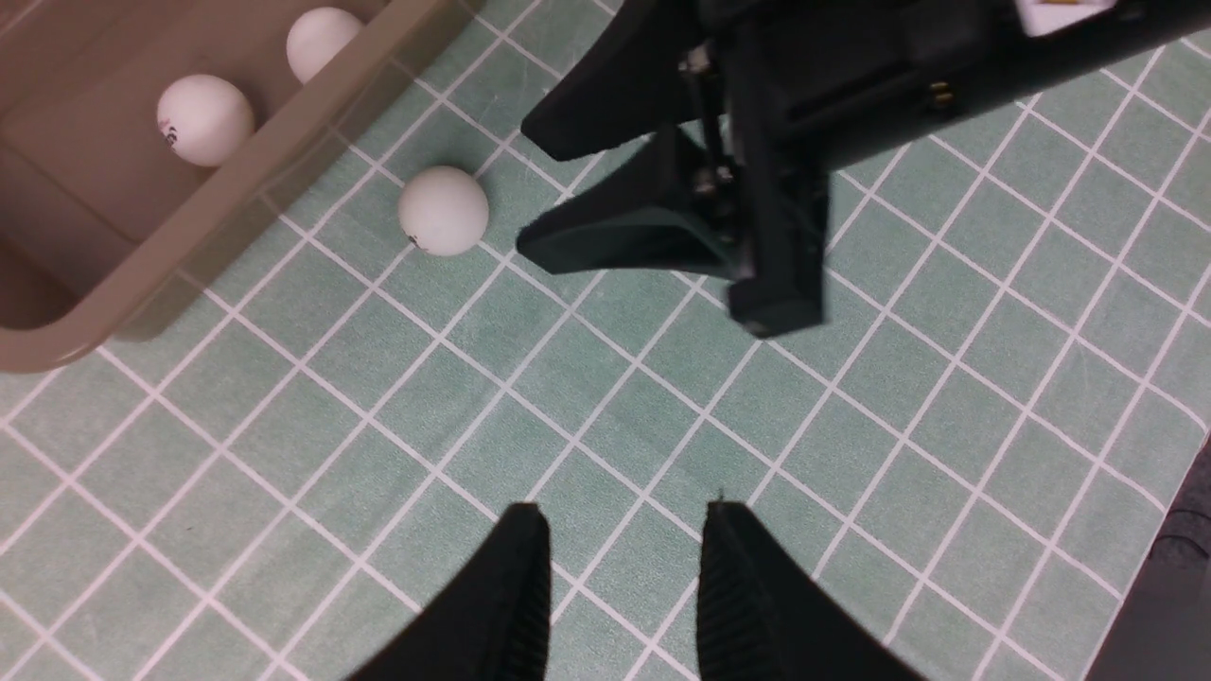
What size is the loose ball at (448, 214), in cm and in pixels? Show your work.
Real size ~ 3.9 cm
Edge pixels: (412, 178), (477, 242)
Size in the image = sqrt((477 - 412)**2 + (242 - 178)**2) = 91 px
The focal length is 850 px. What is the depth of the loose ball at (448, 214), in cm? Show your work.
Depth = focal length * real size / size in the image = 850 * 3.9 / 91 = 36.4 cm
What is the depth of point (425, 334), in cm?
38.0
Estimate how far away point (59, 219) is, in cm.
37.6
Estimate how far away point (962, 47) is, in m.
0.17
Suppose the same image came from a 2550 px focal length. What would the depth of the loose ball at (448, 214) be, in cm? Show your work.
Depth = focal length * real size / size in the image = 2550 * 3.9 / 91 = 109.3 cm
